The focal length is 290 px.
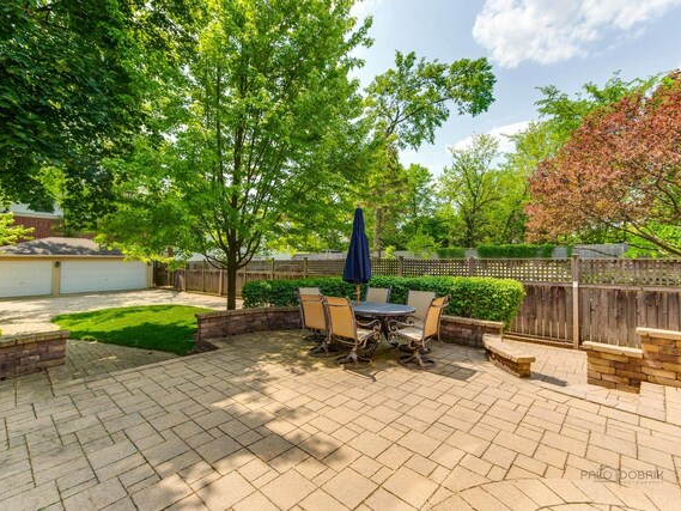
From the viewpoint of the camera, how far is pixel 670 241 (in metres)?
11.5

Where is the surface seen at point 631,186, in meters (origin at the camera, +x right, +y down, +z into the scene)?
(7.56, -1.81, 7.74)

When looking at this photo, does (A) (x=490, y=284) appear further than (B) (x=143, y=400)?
Yes

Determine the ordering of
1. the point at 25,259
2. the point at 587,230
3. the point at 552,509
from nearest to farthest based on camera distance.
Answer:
the point at 552,509
the point at 587,230
the point at 25,259

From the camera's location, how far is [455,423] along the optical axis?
9.75 feet

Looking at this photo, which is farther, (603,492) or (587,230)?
(587,230)

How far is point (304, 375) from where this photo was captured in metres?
4.24

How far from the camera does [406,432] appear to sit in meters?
2.80

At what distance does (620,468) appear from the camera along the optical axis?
2.31 meters

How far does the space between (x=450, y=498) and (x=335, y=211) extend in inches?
221

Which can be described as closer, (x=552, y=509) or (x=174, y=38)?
(x=552, y=509)

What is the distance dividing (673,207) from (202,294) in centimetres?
1916

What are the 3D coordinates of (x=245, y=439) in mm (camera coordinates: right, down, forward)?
(-861, 1673, 2656)

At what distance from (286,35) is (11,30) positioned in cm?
453

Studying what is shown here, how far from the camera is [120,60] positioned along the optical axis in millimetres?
5261

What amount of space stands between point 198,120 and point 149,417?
5.69 meters

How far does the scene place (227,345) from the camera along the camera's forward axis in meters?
5.66

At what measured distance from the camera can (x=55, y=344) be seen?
14.8 feet

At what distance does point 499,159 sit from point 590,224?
41.6ft

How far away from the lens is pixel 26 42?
155 inches

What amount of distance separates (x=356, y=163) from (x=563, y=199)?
641 centimetres

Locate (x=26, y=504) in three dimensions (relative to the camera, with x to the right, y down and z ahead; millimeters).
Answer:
(-2057, 1632, 1902)

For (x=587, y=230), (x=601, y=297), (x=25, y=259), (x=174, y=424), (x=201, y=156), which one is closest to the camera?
(x=174, y=424)
